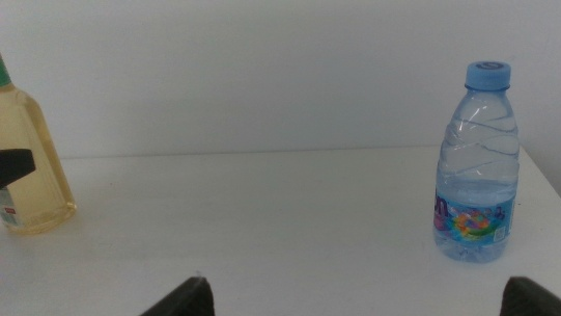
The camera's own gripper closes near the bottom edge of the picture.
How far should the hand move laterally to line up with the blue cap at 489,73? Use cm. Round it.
right by 10 centimetres
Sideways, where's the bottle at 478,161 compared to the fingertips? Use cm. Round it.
right by 10 centimetres
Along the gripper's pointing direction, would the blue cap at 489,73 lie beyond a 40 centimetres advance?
no
